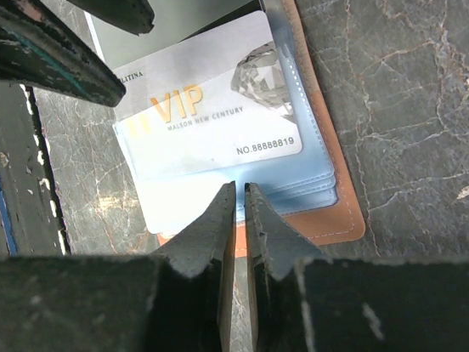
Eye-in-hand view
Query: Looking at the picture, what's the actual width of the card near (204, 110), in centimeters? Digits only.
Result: 5.4
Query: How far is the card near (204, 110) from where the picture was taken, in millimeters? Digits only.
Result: 152
